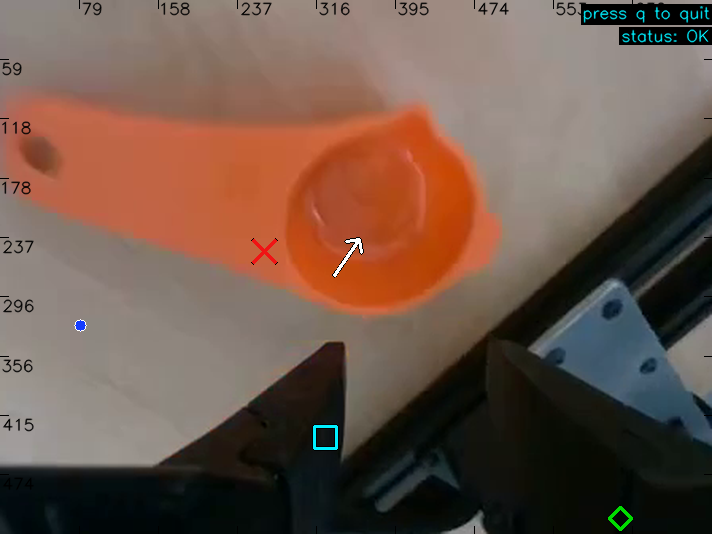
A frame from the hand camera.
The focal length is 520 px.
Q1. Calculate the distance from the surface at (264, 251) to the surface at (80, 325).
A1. roughly 2.7in

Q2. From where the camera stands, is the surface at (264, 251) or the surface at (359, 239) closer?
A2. the surface at (264, 251)

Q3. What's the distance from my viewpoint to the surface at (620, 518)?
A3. roughly 2.3in

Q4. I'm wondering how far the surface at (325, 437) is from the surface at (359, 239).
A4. roughly 4.0in

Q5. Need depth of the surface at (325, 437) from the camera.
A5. roughly 3.1in

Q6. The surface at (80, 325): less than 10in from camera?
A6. yes

